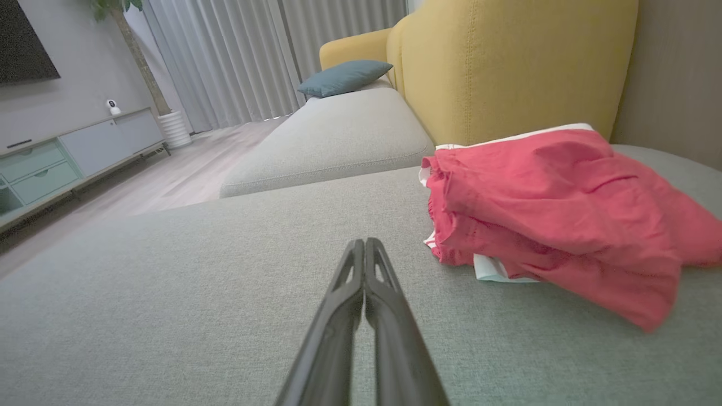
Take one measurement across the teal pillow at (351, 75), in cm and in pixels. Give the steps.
Physical size ≈ 55.6 cm
Edges: (303, 92), (388, 63)
Apparent size = √((388 - 303)² + (92 - 63)²) = 90 px
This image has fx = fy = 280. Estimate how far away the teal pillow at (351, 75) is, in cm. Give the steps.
Depth = focal length · physical size / apparent size = 280 · 55.6 / 90 = 173.0 cm
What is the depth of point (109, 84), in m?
2.585
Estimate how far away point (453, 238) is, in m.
0.170
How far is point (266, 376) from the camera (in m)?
0.185
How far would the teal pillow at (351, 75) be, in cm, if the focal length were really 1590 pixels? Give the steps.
Depth = focal length · physical size / apparent size = 1590 · 55.6 / 90 = 982.3 cm
